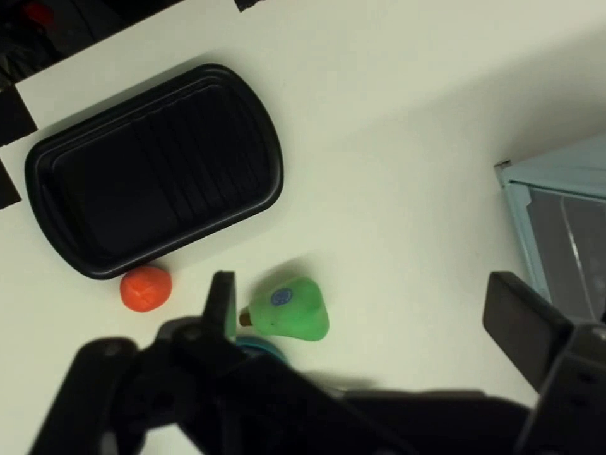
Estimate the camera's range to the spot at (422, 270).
0.520 m.
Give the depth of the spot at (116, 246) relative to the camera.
0.490 m.
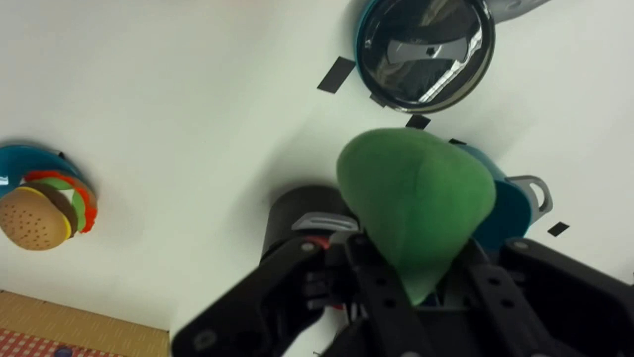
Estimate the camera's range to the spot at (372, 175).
0.132 m.
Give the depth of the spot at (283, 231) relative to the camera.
0.338 m.
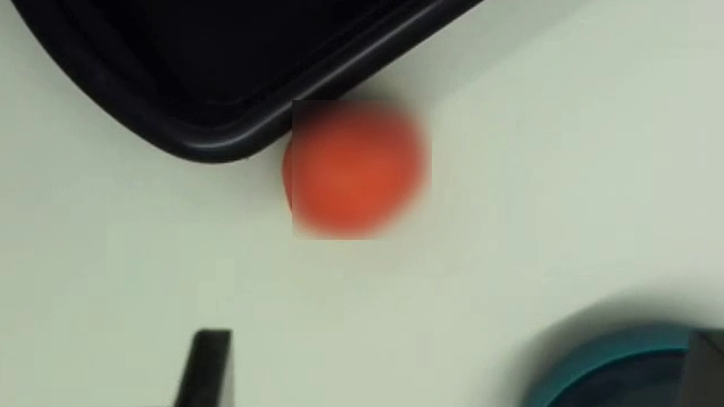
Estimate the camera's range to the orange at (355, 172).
0.282 m.
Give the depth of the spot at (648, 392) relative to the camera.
0.324 m.
